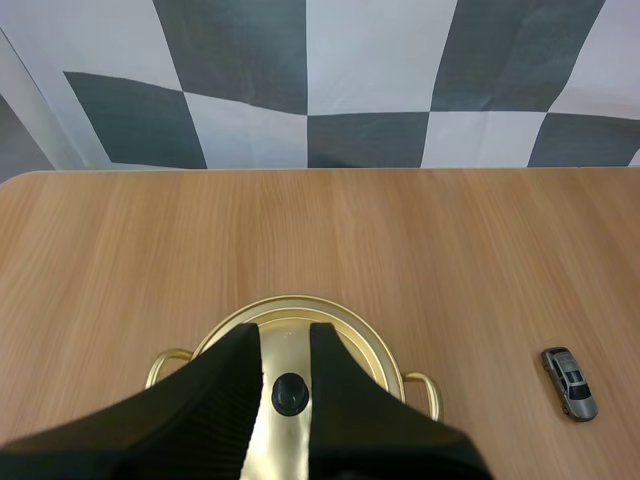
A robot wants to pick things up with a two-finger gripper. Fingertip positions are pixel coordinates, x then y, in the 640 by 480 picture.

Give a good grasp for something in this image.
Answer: [[541, 409], [609, 404]]

